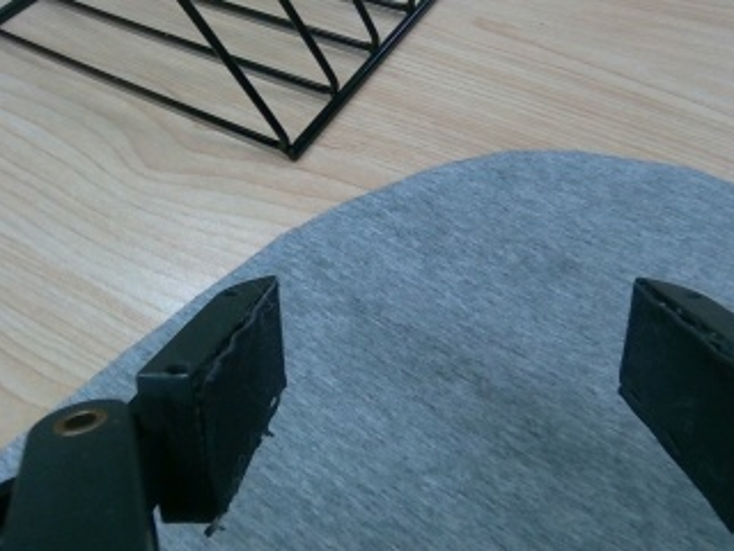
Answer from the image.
How much distance separates the camera from the grey beanie located at [498, 301]? (Unit: centimetres)
Answer:
14.3
hey which is further back, point [33, 389] or point [473, 497]
Answer:
point [33, 389]
Estimate the true distance between the grey beanie located at [498, 301] and point [102, 437]. (Unit: centimetres)
Answer:
10.7
quick check: point [166, 398] or point [430, 506] closer to cam?
Answer:
point [166, 398]
